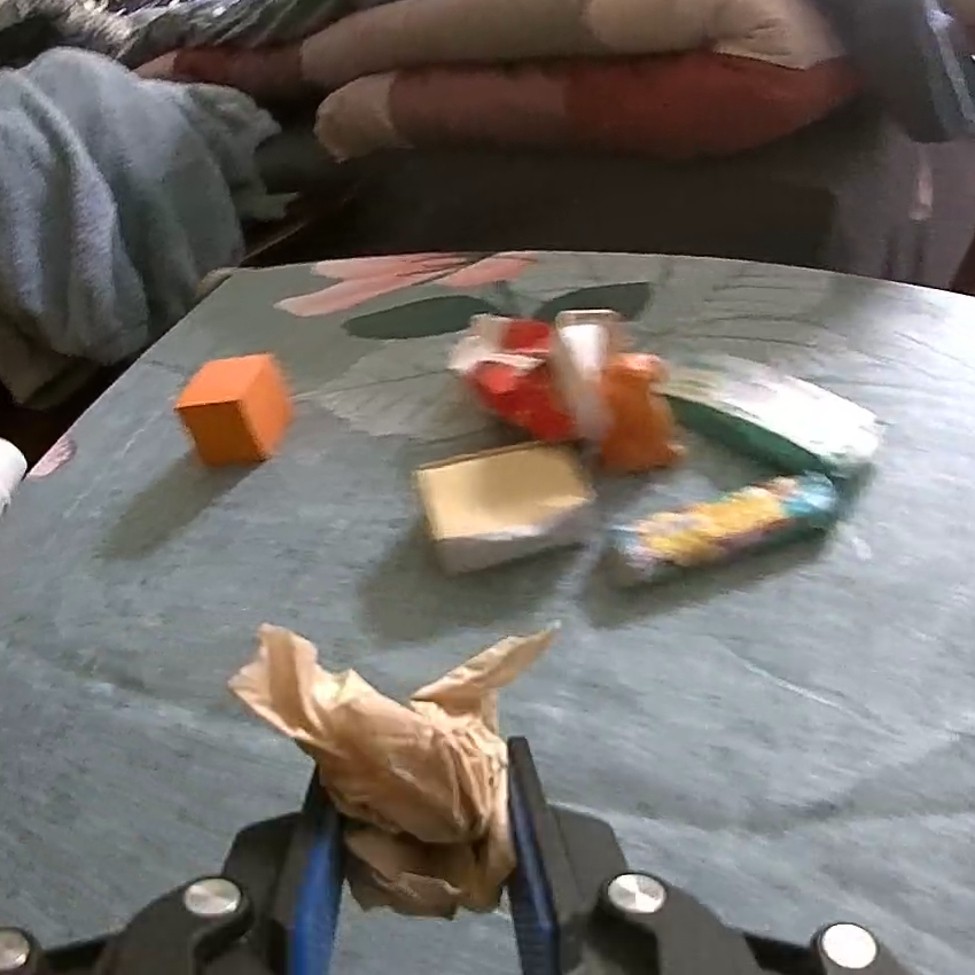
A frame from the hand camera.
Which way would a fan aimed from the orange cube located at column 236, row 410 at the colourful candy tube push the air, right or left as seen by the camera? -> right
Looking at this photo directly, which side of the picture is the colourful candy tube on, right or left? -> right
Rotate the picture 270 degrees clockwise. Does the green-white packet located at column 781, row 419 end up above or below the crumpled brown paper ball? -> above
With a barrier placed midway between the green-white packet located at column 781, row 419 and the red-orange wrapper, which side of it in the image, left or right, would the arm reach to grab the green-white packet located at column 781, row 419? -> right
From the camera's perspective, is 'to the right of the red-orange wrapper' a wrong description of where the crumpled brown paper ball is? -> yes
